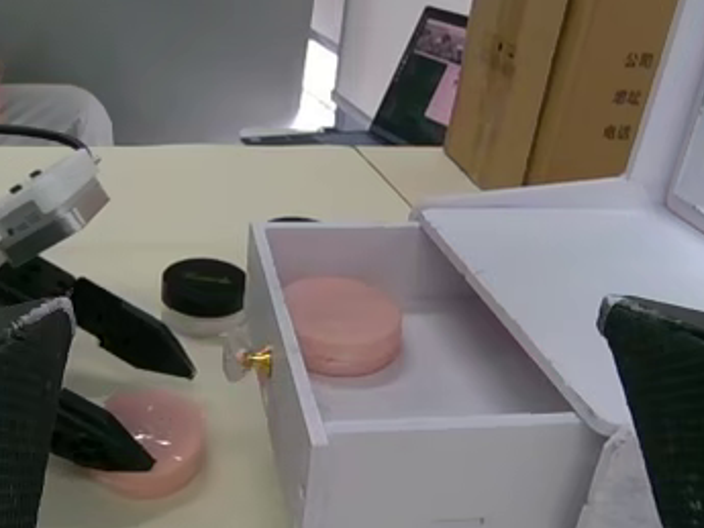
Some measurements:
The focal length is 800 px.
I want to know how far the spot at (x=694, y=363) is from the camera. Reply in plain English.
The depth is 88mm.
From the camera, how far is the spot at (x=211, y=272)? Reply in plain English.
About 482mm from the camera.
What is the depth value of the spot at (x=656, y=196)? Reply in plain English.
The spot at (x=656, y=196) sits about 404mm away.
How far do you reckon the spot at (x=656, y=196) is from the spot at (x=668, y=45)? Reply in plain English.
Best guess: 72mm.
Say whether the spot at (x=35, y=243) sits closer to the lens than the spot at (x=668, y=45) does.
yes
